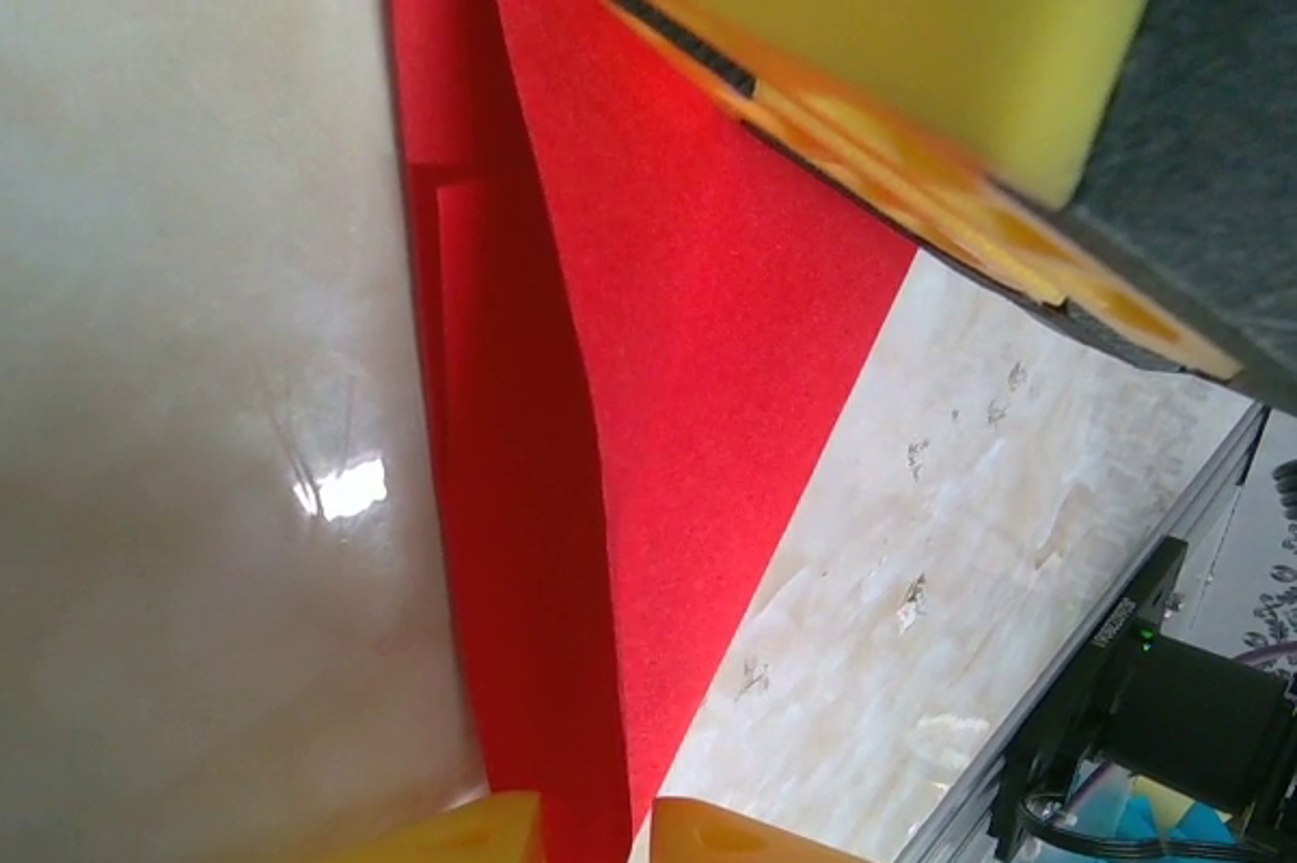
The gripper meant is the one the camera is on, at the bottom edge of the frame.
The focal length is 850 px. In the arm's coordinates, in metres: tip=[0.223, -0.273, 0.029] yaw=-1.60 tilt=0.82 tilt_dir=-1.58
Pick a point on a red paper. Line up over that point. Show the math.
Red paper: at (652, 303)
Where the gripper would land: (581, 821)
Error right in the picture ≈ 0.019 m
Error up in the picture ≈ 0.054 m
Picture right, in the arm's axes = (cos(yaw), sin(yaw)) = (cos(-1.60), sin(-1.60)) = (-0.029, -1.000)
Picture up, in the arm's axes = (-sin(yaw), cos(yaw)) = (1.000, -0.029)
Move = error right × picture right + error up × picture up = 0.019 × (-0.029, -1.000) + 0.054 × (1.000, -0.029) = (0.053, -0.021) m
Goal = tip + move = (0.223, -0.273) + (0.053, -0.021) = (0.276, -0.294) m
Length of the move = √(0.053² + (-0.021)²) = 0.057 m
Lined up to begin with (within 0.02 m)? 0.057 ≥ 0.02, so no
